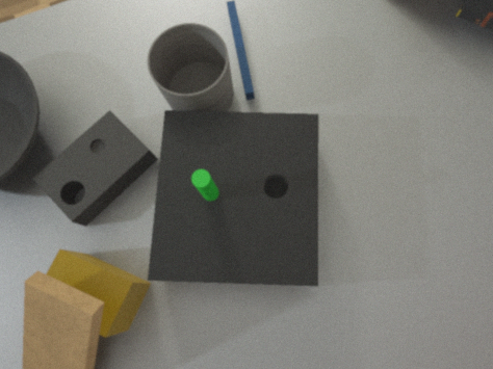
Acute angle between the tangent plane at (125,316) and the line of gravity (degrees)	0
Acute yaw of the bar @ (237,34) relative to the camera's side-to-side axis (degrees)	79
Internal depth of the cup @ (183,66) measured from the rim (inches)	2.2
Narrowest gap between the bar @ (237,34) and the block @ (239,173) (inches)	1.2
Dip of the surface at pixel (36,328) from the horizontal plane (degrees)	42
